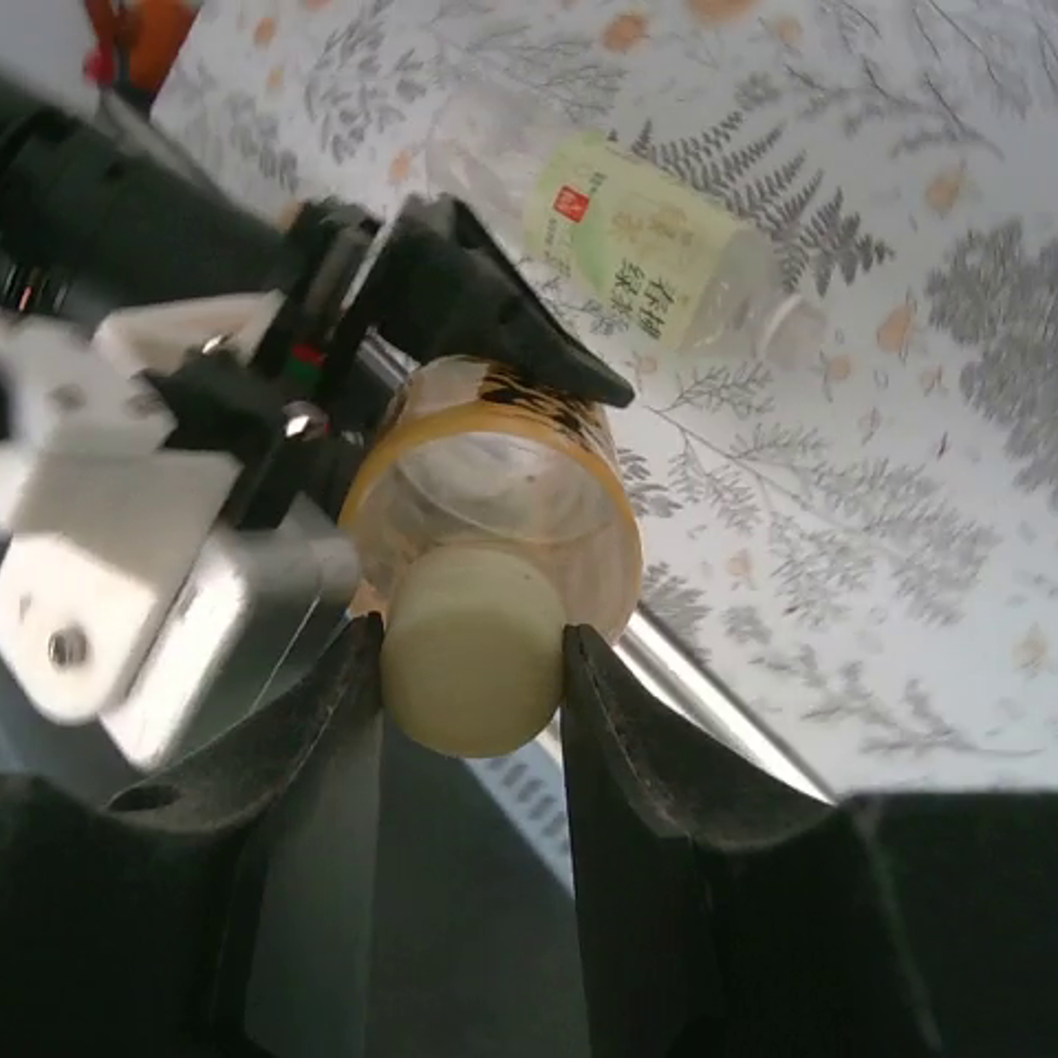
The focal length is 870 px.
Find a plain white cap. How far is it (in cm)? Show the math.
Position in the image: (472, 651)
Edges: (466, 757), (479, 546)
Apparent span = √((479 − 466)² + (757 − 546)²) = 211 px
True span ≈ 3.4 cm
Depth = focal length × true span / apparent span = 870 × 3.4 / 211 = 14.0 cm
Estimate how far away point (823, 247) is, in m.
0.38
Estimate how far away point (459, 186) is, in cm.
49.0
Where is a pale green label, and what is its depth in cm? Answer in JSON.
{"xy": [649, 239], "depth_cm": 36.7}
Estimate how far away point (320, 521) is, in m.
0.13
